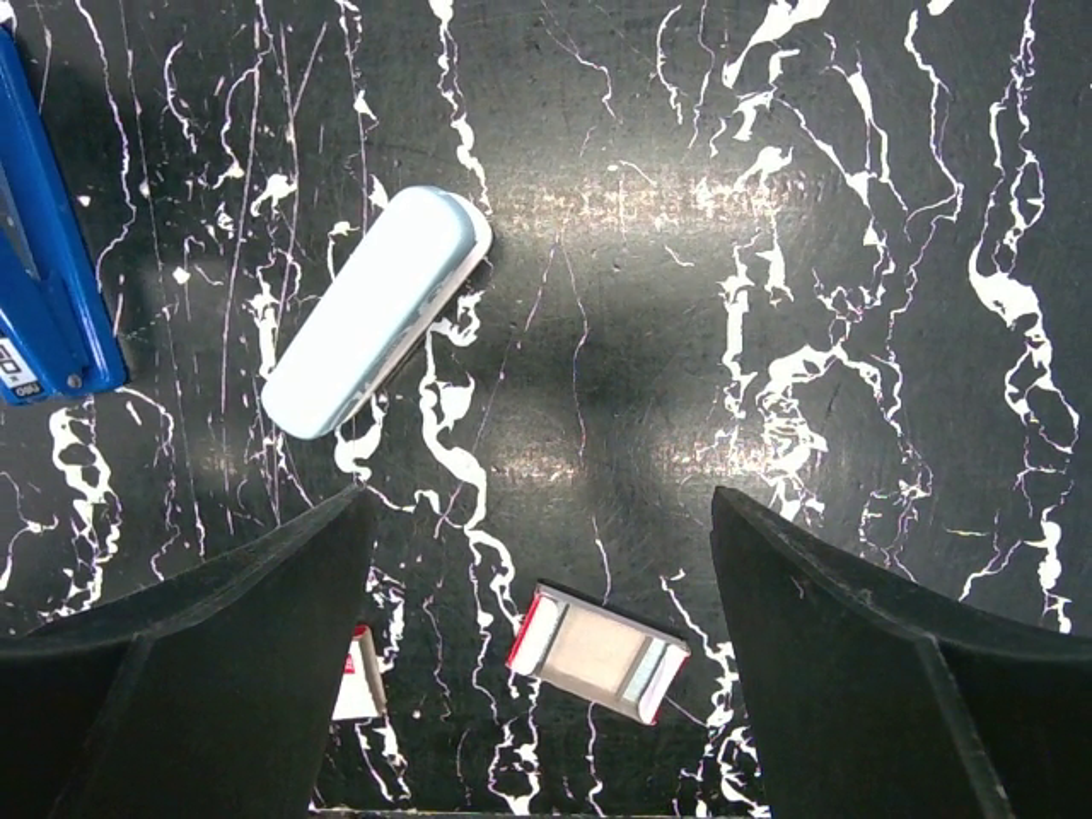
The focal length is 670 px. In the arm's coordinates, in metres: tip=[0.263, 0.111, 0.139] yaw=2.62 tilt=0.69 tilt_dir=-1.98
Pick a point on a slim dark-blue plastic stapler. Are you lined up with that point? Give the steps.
Slim dark-blue plastic stapler: at (58, 345)
Where the gripper would land if it went straight down: (572, 409)
Error right in the image ≈ -0.197 m
Error up in the image ≈ 0.026 m
Image right, in the arm's axes = (cos(yaw), sin(yaw)) = (cos(2.62), sin(2.62)) = (-0.867, 0.498)
Image up, in the arm's axes = (-sin(yaw), cos(yaw)) = (-0.498, -0.867)
Move = error right × image right + error up × image up = -0.197 × (-0.867, 0.498) + 0.026 × (-0.498, -0.867) = (0.158, -0.121) m
New position = tip + move = (0.263, 0.111) + (0.158, -0.121) = (0.421, -0.010) m
Distance to move = √(0.158² + (-0.121)²) = 0.199 m
Lined up (within 0.02 m)? 0.199 ≥ 0.02, so no
